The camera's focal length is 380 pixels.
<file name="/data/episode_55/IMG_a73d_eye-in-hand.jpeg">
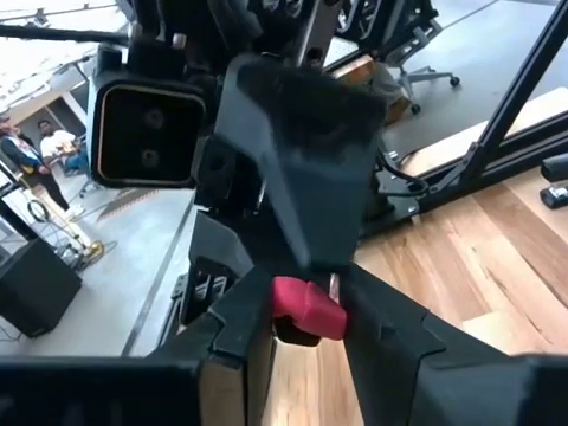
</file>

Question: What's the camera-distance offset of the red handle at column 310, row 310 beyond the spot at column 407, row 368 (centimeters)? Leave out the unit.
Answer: 2.8

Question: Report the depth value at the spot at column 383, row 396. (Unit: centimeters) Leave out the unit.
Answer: 7.4

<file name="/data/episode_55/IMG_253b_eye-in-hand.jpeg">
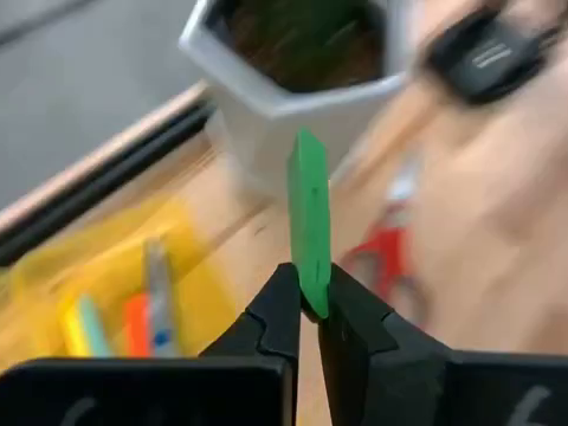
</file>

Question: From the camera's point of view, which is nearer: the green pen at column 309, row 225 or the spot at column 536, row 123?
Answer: green pen at column 309, row 225

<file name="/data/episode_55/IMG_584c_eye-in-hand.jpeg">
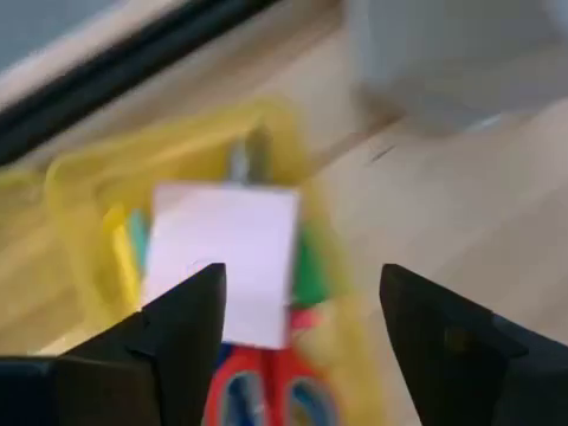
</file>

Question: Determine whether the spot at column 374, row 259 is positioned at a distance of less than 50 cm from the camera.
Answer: Yes.

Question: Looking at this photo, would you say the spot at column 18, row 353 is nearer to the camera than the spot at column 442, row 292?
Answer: No.

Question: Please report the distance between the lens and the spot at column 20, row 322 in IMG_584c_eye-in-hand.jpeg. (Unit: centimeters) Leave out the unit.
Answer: 20.7

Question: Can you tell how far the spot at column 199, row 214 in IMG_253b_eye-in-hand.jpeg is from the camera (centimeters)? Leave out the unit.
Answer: 32.3

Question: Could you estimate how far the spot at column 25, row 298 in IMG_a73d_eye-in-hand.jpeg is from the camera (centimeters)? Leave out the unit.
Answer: 285.7

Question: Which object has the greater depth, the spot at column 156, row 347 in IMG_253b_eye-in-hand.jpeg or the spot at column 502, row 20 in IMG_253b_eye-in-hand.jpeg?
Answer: spot at column 502, row 20 in IMG_253b_eye-in-hand.jpeg

